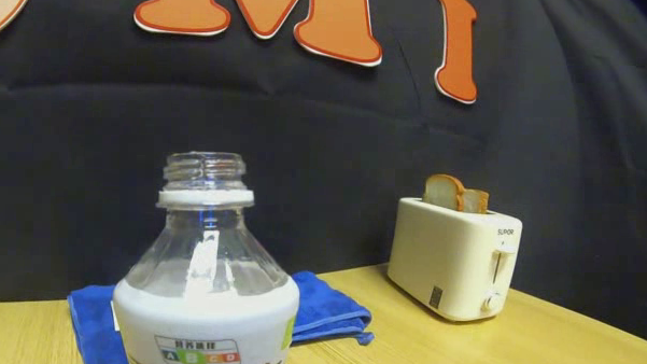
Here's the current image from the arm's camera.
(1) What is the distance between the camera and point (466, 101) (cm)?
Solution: 73.0 cm.
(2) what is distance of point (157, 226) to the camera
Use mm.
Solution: Close to 408 mm.
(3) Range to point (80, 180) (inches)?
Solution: Estimated at 13.2 in.
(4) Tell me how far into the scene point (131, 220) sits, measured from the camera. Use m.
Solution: That's 0.385 m.
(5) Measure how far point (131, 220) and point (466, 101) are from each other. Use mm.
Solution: 728 mm
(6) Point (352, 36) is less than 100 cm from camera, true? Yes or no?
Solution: Yes
